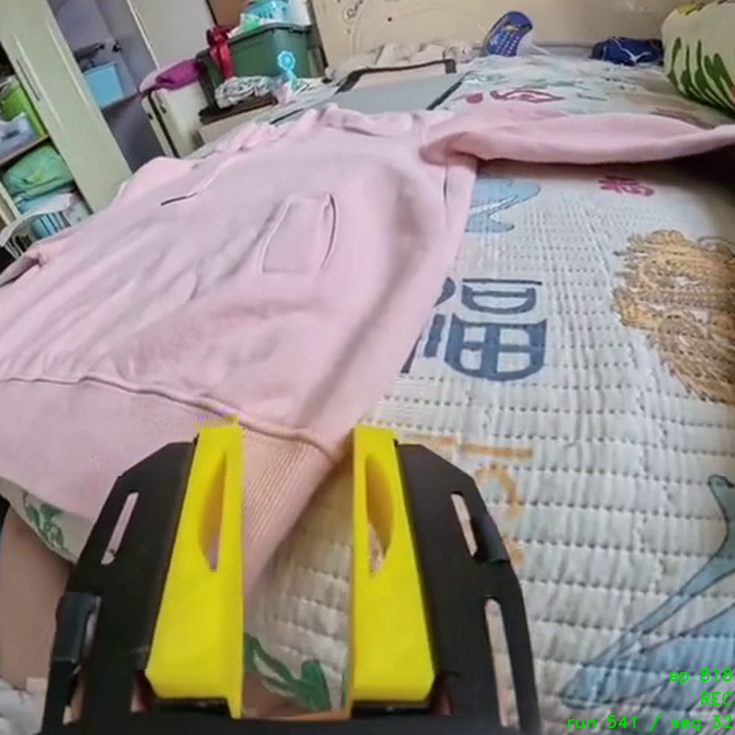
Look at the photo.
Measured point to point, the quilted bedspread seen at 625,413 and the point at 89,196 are 3374 millimetres apart.
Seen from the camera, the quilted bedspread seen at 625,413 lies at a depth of 189 millimetres.
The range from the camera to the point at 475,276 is 303 millimetres.
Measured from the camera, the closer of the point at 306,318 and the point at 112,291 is the point at 306,318.
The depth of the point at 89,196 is 2534 millimetres.
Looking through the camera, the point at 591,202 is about 363 millimetres away.
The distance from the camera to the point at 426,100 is 904 millimetres.
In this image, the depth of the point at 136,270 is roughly 413 millimetres.
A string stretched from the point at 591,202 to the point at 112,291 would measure 475 millimetres.
